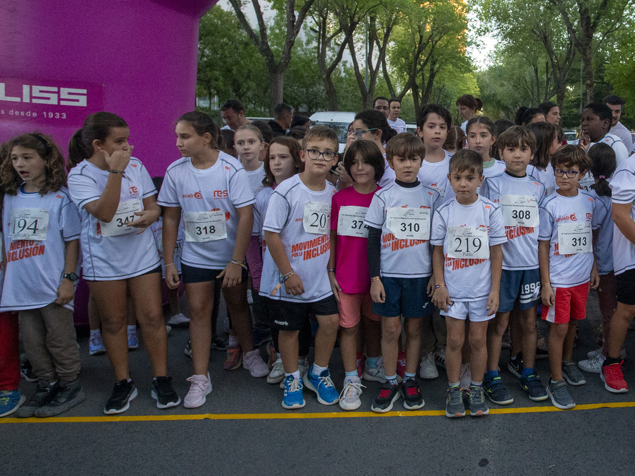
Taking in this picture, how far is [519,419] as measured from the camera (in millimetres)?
3341

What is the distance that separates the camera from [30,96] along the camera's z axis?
424cm

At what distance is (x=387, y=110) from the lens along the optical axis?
7.99 meters

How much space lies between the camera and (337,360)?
14.5ft

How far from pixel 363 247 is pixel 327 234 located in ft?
0.84

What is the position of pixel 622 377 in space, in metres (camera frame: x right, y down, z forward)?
(2.12, 0.97, 3.70)

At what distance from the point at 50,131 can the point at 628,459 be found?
4.55 m

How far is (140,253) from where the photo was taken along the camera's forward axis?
3.55 m

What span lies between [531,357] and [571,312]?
40 centimetres

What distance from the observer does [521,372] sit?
154 inches

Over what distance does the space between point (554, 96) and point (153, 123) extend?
51.6 metres

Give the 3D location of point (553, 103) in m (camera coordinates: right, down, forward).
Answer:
(3.10, -1.76, 7.02)

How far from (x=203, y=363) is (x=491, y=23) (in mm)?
31991

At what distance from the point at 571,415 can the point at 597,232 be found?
4.86 ft

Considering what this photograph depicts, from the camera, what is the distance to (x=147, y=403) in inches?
143

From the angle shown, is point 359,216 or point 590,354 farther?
point 590,354

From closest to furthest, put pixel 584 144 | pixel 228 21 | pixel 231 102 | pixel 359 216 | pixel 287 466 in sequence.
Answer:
pixel 287 466, pixel 359 216, pixel 584 144, pixel 231 102, pixel 228 21

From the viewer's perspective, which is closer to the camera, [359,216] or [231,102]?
[359,216]

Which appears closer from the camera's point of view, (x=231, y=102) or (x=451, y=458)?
(x=451, y=458)

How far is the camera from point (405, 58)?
1265 inches

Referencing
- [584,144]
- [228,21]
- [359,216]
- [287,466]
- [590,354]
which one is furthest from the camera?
[228,21]

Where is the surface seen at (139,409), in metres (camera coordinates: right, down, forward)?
(-1.17, 1.13, 3.56)

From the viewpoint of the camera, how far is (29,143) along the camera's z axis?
136 inches
